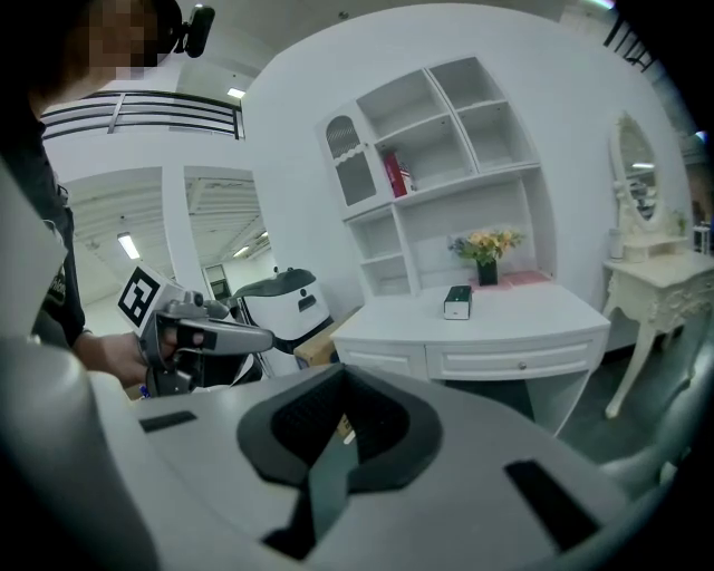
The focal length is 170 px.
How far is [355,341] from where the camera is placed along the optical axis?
0.651 m

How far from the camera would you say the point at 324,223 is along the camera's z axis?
4.188ft

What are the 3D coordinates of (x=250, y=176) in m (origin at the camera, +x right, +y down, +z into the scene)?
(-1.203, -1.302, 1.660)

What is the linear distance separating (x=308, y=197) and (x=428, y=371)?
141.5 centimetres

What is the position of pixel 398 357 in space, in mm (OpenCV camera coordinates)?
(173, 261, 566)

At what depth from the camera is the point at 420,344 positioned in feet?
1.668

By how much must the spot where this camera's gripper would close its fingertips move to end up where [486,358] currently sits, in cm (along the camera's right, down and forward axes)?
(41.3, 16.7, 29.3)

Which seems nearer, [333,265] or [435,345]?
[435,345]

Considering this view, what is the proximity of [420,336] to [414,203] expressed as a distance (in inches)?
28.95

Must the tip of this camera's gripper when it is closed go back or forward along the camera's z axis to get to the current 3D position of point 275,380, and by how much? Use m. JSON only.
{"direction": "back", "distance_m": 0.020}

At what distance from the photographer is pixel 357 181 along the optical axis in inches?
31.48

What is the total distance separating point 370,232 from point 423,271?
1.399 ft

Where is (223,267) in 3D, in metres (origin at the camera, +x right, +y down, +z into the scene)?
(-4.313, -0.601, 4.966)

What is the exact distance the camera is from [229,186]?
1.936m

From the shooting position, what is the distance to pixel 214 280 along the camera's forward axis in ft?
15.975

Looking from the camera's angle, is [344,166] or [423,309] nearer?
[423,309]

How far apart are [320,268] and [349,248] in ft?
1.151

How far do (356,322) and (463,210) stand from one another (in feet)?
2.760

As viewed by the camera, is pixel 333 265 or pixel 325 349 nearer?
pixel 325 349

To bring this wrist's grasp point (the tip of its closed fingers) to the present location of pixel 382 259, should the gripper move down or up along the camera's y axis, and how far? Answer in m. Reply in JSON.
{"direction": "up", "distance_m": 0.188}

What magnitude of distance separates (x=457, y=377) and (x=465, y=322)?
186mm

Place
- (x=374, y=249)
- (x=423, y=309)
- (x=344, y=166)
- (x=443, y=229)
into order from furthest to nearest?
(x=374, y=249) → (x=443, y=229) → (x=344, y=166) → (x=423, y=309)

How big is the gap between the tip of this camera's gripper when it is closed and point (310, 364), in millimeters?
743

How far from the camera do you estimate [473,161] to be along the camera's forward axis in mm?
517

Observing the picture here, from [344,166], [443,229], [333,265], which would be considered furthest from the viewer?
[333,265]

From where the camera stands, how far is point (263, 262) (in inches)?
186.34

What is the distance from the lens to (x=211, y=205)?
2.140 meters
